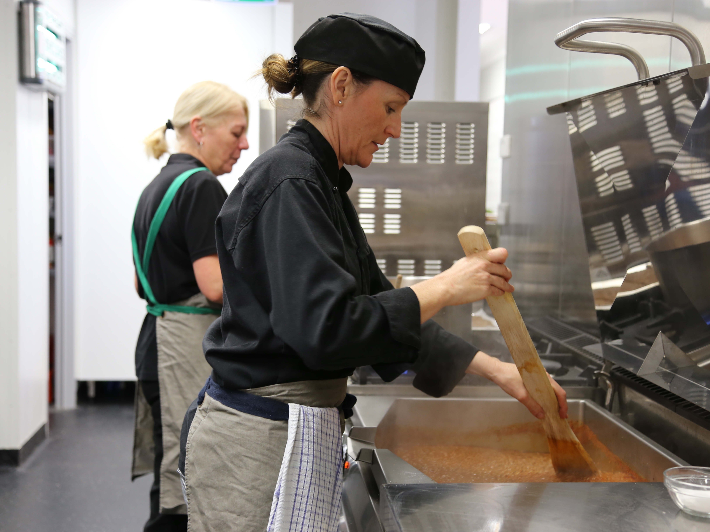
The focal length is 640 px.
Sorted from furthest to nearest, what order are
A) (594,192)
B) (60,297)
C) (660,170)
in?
(60,297)
(594,192)
(660,170)

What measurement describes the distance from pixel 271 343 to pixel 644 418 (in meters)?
0.99

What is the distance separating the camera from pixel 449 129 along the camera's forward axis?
6.72 feet

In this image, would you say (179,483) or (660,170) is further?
(179,483)

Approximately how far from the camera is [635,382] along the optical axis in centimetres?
158

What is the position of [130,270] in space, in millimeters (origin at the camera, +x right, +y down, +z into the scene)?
(-1566, 32, 4483)

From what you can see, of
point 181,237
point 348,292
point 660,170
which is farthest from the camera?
point 181,237

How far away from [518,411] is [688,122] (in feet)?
2.96

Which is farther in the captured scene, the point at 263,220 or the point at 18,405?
the point at 18,405

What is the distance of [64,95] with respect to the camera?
4228 millimetres

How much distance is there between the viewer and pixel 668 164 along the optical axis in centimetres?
111

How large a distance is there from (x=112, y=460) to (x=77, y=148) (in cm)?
211

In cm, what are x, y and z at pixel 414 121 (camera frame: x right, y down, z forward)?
(19, -46, 204)

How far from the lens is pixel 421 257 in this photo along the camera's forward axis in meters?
2.09

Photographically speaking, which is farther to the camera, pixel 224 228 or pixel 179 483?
pixel 179 483

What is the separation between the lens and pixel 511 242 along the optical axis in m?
2.93

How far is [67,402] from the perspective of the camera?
14.6 feet

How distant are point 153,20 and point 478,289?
4023 mm

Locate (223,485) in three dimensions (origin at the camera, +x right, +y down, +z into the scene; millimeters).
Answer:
(-234, 391, 1141)

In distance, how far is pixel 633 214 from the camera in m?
1.31

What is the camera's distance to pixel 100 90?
4.33 metres

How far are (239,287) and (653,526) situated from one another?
0.72 meters

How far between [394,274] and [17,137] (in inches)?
89.9
